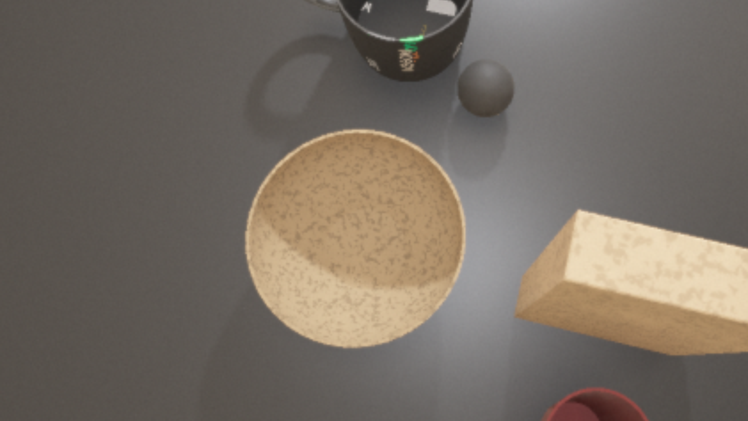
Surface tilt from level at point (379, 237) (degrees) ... 0
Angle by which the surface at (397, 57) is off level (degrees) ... 88
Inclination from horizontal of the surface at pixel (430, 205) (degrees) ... 49
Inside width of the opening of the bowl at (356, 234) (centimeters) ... 13
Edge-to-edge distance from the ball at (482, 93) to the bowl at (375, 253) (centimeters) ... 5
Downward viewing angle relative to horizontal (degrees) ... 77
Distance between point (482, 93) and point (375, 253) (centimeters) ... 13
